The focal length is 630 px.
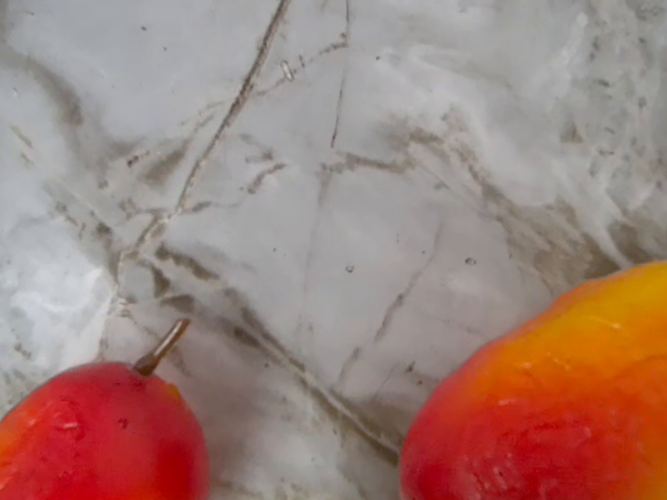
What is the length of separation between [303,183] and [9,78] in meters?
0.083

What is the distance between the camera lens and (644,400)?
101 millimetres

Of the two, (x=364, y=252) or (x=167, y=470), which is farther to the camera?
(x=364, y=252)

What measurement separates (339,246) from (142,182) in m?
0.053

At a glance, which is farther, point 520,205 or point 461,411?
point 520,205

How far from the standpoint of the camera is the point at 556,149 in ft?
0.498

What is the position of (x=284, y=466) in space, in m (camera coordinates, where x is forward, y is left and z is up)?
(0.149, 0.011, -0.047)

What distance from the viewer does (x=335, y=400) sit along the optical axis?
150 millimetres

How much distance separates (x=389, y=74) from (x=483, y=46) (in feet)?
0.082

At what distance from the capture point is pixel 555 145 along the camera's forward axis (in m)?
0.152

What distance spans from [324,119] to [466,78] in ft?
0.122

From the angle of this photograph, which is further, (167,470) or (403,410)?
(403,410)

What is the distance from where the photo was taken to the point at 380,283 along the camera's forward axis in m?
0.152

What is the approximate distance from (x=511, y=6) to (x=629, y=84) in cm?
3.5

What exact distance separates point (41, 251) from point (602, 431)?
13.6 cm

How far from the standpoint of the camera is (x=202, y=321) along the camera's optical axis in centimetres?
15.7

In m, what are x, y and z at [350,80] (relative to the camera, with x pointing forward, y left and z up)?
(0.161, -0.005, 0.040)

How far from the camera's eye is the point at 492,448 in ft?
0.348

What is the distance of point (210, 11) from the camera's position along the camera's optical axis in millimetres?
169

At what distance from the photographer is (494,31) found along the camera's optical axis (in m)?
0.158

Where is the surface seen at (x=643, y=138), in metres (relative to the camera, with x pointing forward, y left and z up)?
(0.150, -0.077, 0.026)
